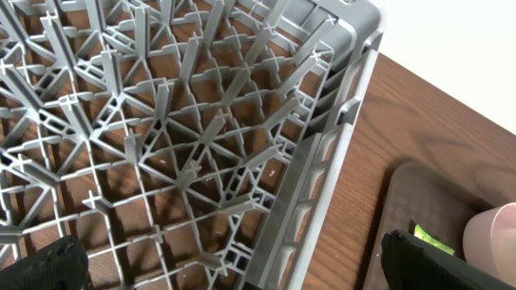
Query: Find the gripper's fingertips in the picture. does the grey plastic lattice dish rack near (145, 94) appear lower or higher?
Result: Higher
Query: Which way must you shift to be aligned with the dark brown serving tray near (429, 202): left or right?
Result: Right
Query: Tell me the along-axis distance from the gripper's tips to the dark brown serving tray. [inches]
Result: 9.9 inches
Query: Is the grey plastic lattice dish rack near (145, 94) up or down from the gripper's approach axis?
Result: Down
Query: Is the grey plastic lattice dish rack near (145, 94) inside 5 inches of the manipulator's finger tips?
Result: No
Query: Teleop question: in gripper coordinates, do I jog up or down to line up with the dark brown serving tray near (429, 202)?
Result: Down
